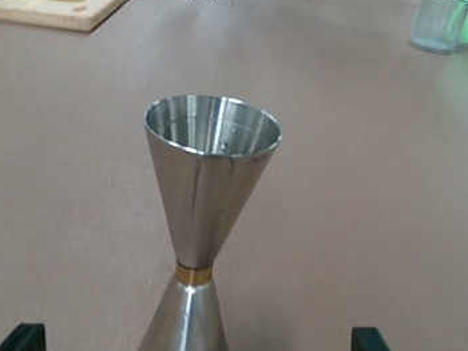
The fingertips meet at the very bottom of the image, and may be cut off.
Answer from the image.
Compute the left/right, up/down and forward/back components of the move to the silver jigger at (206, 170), in the hand frame.
To get to the silver jigger: 0.1 in to the right, 2.1 in up and 0.0 in forward.
